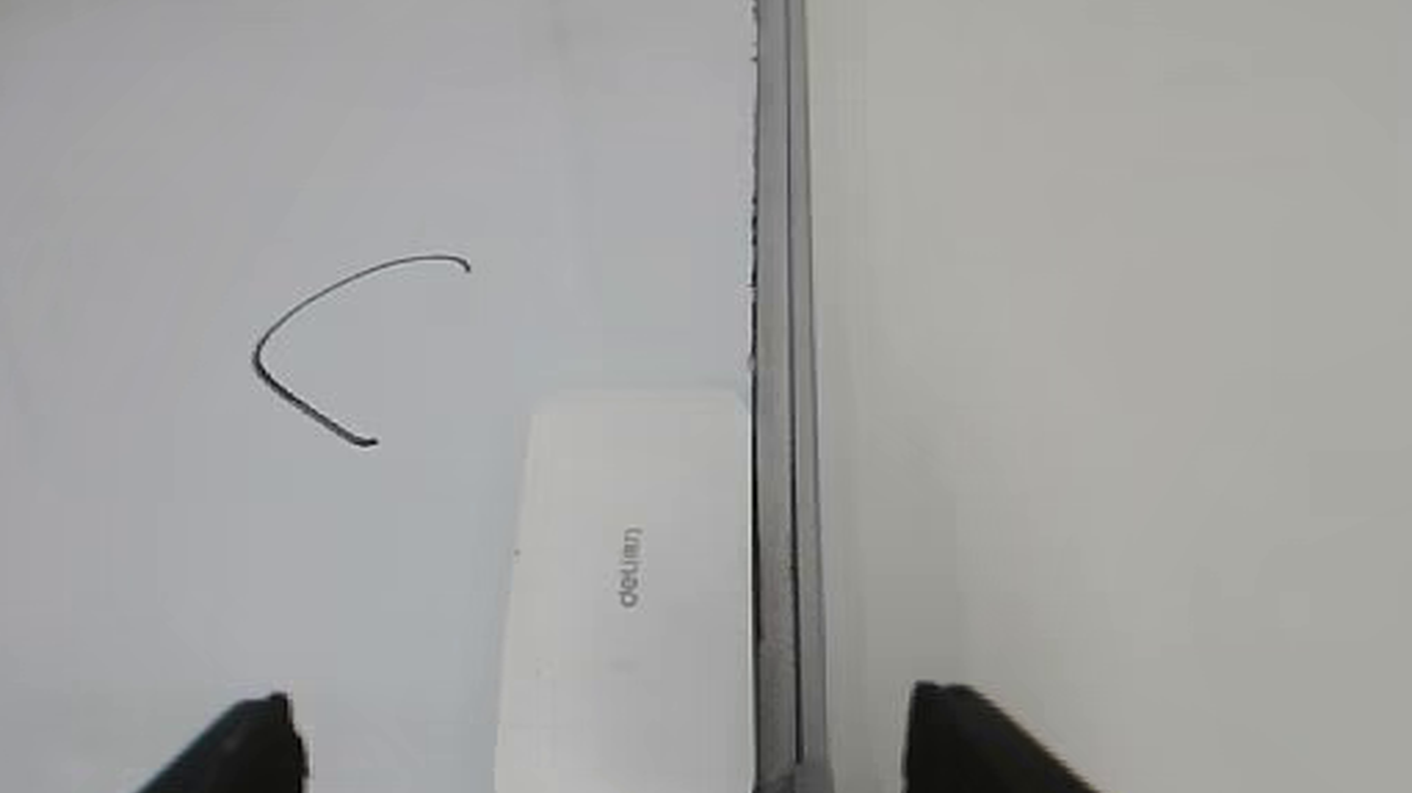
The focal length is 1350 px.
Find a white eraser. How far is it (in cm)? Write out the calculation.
Location: (631, 631)
Endpoints: (507, 624), (752, 624)
Size in pixels = 752 − 507 = 245 px
True size ≈ 6.6 cm
Distance from the camera = focal length × true size / size in pixels = 1350 × 6.6 / 245 = 36.4 cm
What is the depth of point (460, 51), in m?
0.51
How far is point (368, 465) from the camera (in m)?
0.40
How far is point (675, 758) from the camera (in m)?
0.33
